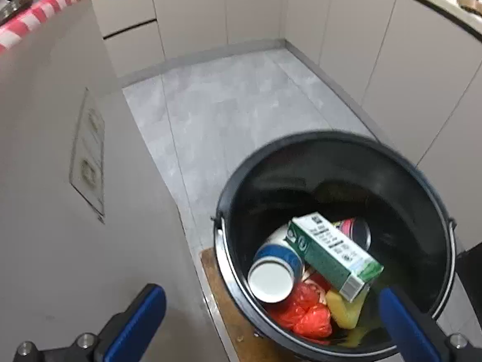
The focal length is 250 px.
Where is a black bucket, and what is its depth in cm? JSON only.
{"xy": [338, 175], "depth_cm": 32.2}
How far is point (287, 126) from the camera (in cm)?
121.7
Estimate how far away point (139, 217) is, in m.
0.42
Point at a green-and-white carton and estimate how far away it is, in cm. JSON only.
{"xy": [350, 269], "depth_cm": 28.3}
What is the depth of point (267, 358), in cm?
37.5
